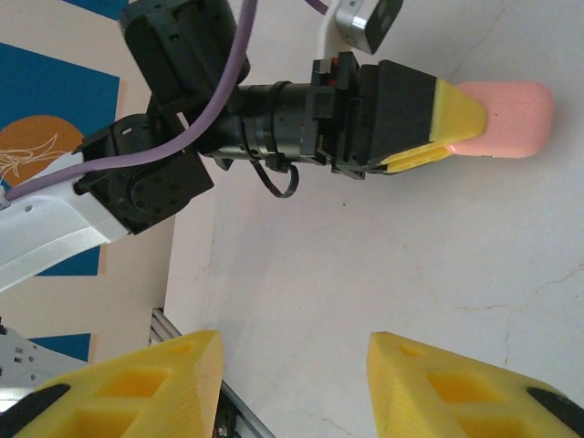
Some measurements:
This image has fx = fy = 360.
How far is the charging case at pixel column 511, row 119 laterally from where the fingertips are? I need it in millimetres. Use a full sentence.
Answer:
The lateral offset of the charging case at pixel column 511, row 119 from the gripper fingertips is 122 mm right.
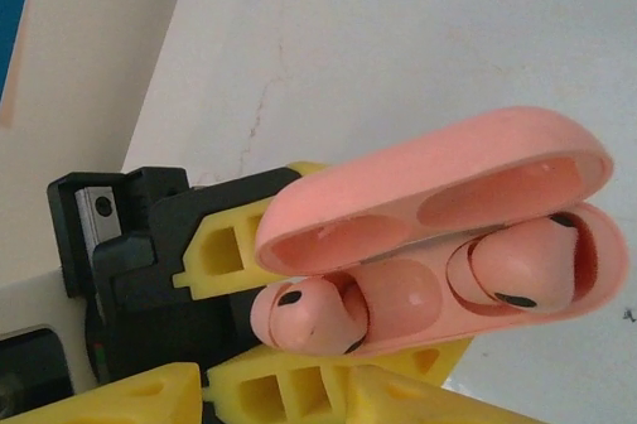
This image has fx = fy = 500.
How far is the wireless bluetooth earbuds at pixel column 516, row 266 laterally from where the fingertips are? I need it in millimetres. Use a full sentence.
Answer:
The lateral offset of the wireless bluetooth earbuds at pixel column 516, row 266 from the gripper fingertips is 39 mm right.
